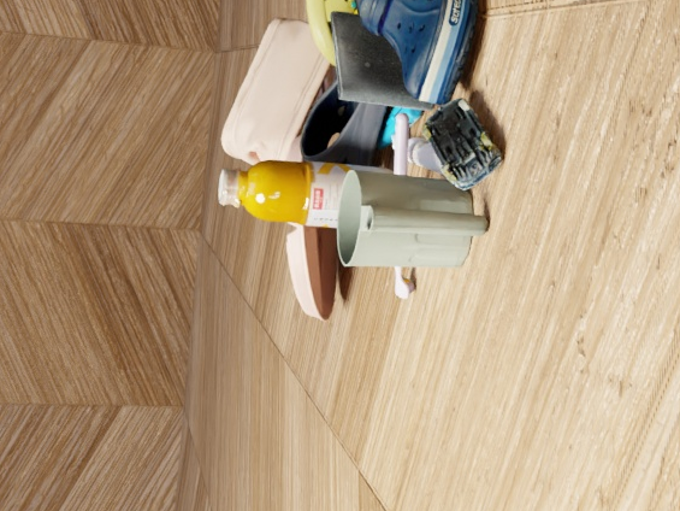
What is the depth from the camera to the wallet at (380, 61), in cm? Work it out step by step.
Opposite edges: (333, 11), (400, 107)
Real size across the line of sight ~ 11.7 cm
Size in the image = sqrt((400 - 333)**2 + (107 - 11)**2) = 117 px
Focal length ~ 1100 px
Distance = focal length * real size / size in the image = 1100 * 11.7 / 117 = 110.0 cm
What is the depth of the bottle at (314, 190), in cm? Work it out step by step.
Opposite edges: (218, 200), (390, 172)
Real size across the line of sight ~ 18.3 cm
Size in the image = sqrt((390 - 218)**2 + (200 - 172)**2) = 174 px
Distance = focal length * real size / size in the image = 1100 * 18.3 / 174 = 115.7 cm
